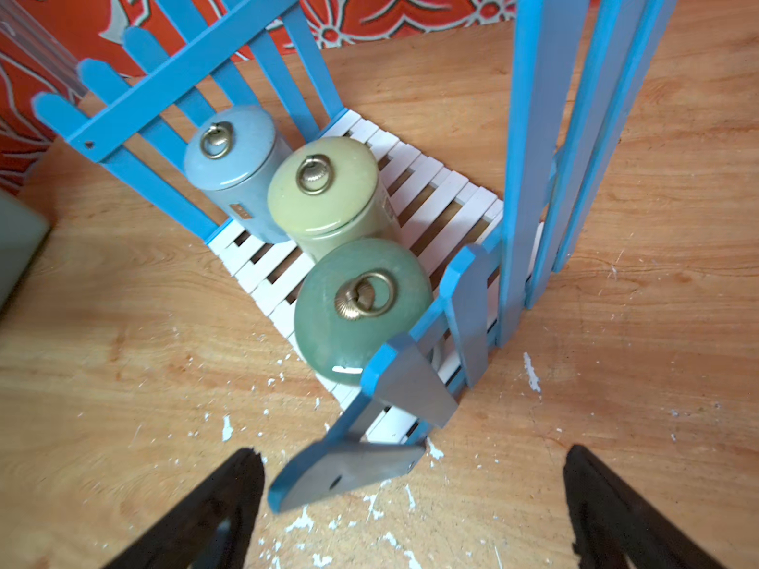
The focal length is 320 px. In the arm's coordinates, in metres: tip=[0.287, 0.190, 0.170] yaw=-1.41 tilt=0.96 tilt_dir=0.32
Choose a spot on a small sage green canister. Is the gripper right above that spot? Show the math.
Small sage green canister: pixel (328, 195)
Going straight down, the gripper lands at: (457, 462)
Offset right in the picture ~ -0.066 m
Offset up in the picture ~ 0.143 m
Picture right, in the arm's axes = (cos(yaw), sin(yaw)) = (cos(-1.41), sin(-1.41)) = (0.160, -0.987)
Picture up, in the arm's axes = (-sin(yaw), cos(yaw)) = (0.987, 0.160)
Move = offset right * picture right + offset up * picture up = -0.066 * (0.160, -0.987) + 0.143 * (0.987, 0.160) = (0.131, 0.088) m
Goal = tip + move = (0.287, 0.190) + (0.131, 0.088) = (0.418, 0.278) m
Distance to move = sqrt(0.131**2 + 0.088**2) = 0.158 m
Lined up (within 0.02 m)? 0.158 >= 0.02, so no
